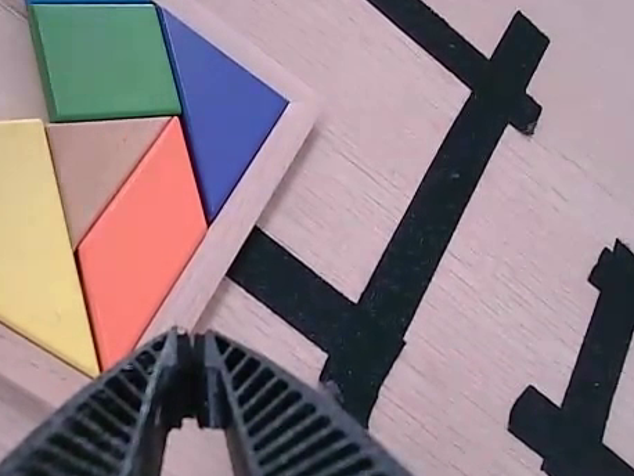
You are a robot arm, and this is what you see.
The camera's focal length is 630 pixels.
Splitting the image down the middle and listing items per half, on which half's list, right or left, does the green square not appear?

right

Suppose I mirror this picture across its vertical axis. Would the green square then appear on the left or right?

right

